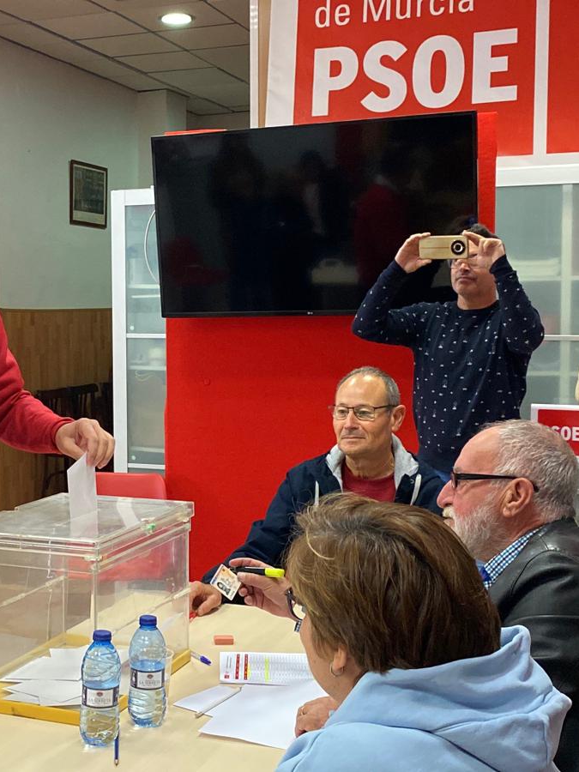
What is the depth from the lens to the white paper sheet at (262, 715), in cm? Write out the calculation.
Edge pixels: (200, 731), (324, 695)
Real span across the view ≈ 23.6 cm
Span in the image = √((324 − 200)² + (731 − 695)²) = 129 px
Focal length ≈ 1040 px
Depth = focal length × real span / span in the image = 1040 × 23.6 / 129 = 190.3 cm
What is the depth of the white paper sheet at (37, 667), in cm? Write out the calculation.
Edge pixels: (0, 679), (79, 677)
Real span across the view ≈ 15.7 cm
Span in the image = √((79 − 0)² + (679 − 677)²) = 79 px
Depth = focal length × real span / span in the image = 1040 × 15.7 / 79 = 206.7 cm
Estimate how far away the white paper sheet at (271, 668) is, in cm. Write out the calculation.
Edge pixels: (218, 667), (309, 669)
Real span across the view ≈ 18.5 cm
Span in the image = √((309 − 218)² + (669 − 667)²) = 91 px
Depth = focal length × real span / span in the image = 1040 × 18.5 / 91 = 211.4 cm
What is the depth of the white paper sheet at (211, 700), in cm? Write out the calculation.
Edge pixels: (180, 708), (240, 686)
Real span across the view ≈ 12.3 cm
Span in the image = √((240 − 180)² + (708 − 686)²) = 64 px
Depth = focal length × real span / span in the image = 1040 × 12.3 / 64 = 199.9 cm
